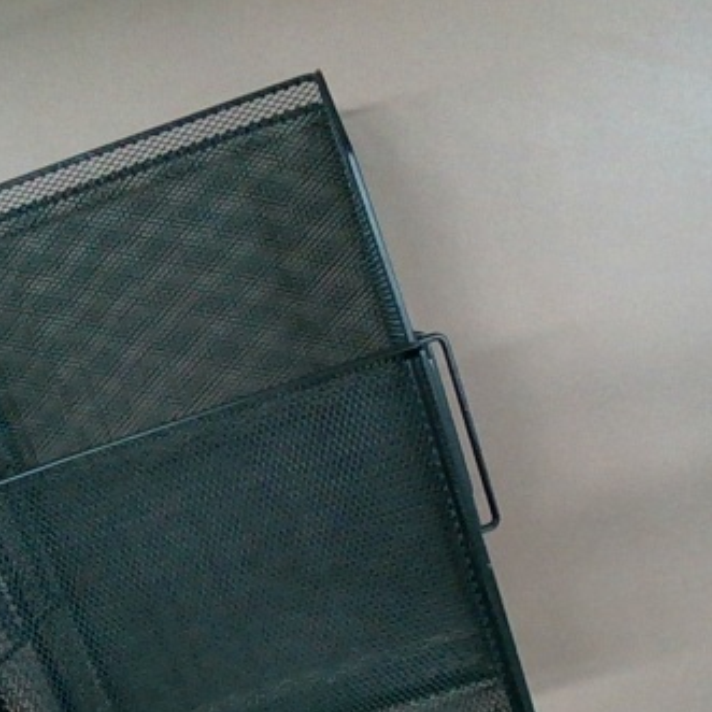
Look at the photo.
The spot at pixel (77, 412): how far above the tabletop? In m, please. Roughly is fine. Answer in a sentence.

The spot at pixel (77, 412) is 0.00 m above the tabletop.

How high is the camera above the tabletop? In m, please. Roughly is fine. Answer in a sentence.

The camera is 0.49 m above the tabletop.

